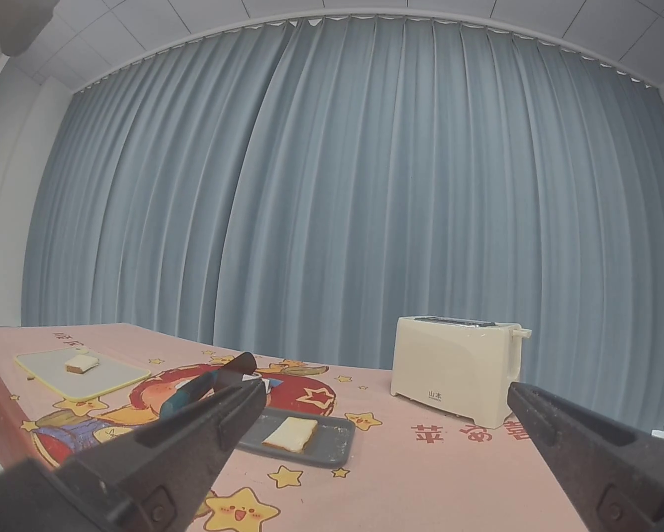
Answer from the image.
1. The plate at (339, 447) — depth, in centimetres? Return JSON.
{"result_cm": 29.4}
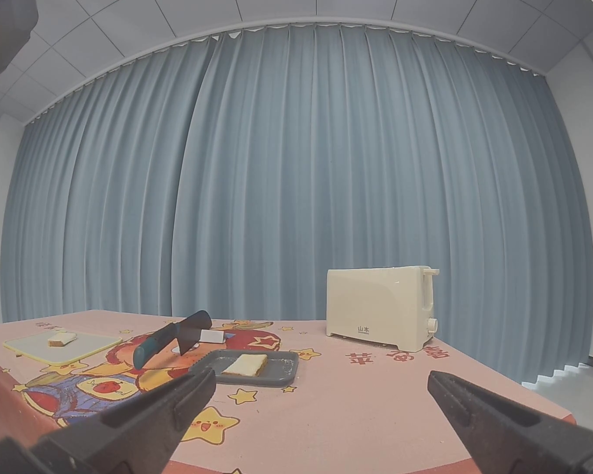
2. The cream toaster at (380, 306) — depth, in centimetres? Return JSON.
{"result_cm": 40.6}
